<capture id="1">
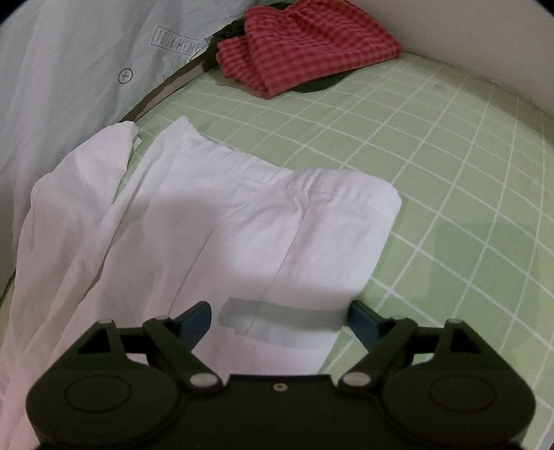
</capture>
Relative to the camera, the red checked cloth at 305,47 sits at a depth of 30.0 centimetres.
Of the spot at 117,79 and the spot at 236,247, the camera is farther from the spot at 117,79.
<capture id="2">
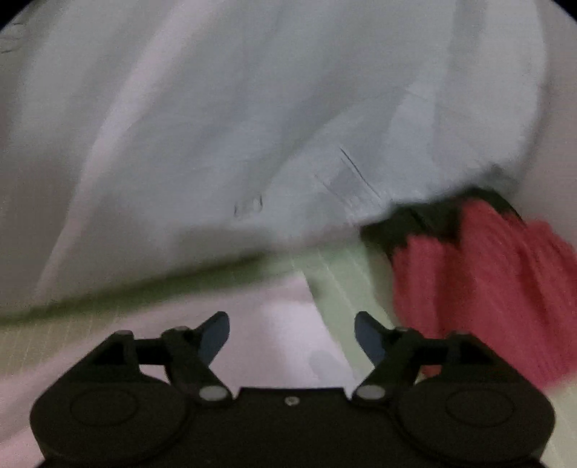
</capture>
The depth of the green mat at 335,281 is 32.9 centimetres.
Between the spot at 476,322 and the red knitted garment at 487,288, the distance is 3.9 centimetres.
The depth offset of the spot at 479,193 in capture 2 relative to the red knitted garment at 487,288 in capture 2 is 9.5 centimetres.
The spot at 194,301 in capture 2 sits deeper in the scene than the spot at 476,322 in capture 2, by 11.6 centimetres.
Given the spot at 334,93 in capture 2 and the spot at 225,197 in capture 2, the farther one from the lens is the spot at 225,197 in capture 2.
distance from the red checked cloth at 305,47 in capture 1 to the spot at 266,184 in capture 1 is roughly 22.1 centimetres
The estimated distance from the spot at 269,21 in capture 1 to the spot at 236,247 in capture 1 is 35.8 centimetres.
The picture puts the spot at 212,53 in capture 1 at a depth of 42.5 centimetres.
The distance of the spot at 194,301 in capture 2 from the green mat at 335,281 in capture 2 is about 17.5 centimetres.
